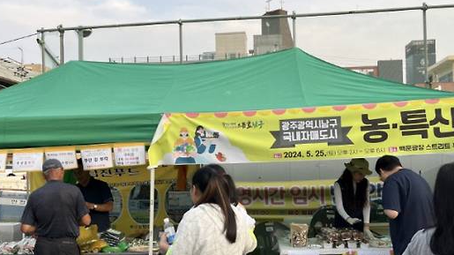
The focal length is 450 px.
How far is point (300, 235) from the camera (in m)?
4.785
